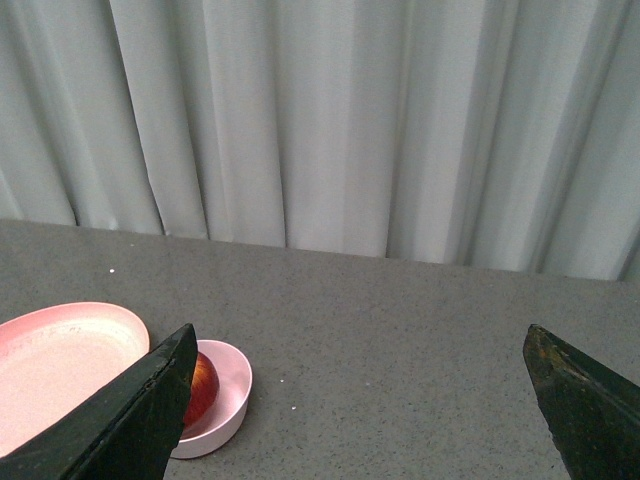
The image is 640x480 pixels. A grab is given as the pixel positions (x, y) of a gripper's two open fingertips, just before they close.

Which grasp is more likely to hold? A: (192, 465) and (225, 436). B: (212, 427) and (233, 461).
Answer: B

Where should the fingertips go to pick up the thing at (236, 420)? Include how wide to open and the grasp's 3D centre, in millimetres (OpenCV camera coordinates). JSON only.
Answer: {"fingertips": [[176, 466], [263, 413]], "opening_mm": 90, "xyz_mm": [-93, 184, 376]}

